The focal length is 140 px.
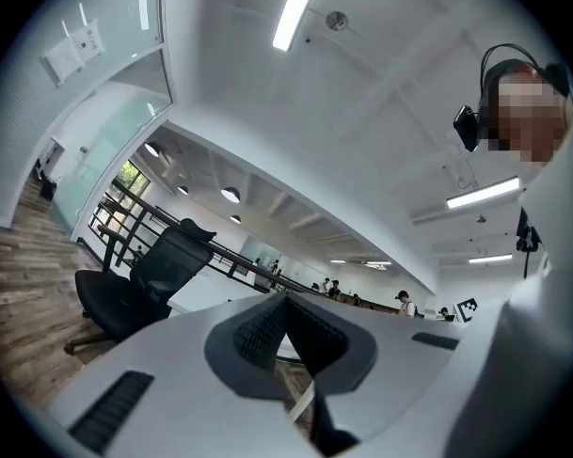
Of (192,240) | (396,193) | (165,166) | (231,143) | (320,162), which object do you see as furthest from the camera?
(165,166)

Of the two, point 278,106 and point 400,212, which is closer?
point 278,106

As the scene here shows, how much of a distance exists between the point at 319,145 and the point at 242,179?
126.35 inches

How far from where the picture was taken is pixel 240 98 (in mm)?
1678

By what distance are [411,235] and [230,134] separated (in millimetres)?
3857

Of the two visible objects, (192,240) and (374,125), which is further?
(374,125)

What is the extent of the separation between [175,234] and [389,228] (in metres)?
3.07

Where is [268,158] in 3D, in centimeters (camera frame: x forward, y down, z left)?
(166.4, -88.9, 22.4)

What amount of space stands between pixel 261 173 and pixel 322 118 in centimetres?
147.4

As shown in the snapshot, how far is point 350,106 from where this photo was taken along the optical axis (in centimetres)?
160.4

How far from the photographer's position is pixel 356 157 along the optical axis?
2221 millimetres

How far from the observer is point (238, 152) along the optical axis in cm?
153.6

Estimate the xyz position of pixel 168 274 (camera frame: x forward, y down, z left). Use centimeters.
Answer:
(74.4, 29.9, 75.8)

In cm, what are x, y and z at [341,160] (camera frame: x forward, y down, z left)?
(209.3, -111.5, -89.2)

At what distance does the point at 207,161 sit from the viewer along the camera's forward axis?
393.4 cm

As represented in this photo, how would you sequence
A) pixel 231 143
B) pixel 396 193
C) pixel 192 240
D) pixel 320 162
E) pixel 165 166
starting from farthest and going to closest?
pixel 165 166
pixel 396 193
pixel 320 162
pixel 231 143
pixel 192 240

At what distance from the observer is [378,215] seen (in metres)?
2.23

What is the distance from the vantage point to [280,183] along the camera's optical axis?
67.02 inches

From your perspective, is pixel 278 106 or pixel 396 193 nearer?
pixel 278 106

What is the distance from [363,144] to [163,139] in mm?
5196

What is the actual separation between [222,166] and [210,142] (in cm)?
310.7

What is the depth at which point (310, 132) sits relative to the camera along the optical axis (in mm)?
1969

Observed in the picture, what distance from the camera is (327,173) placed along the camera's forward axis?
6.447ft
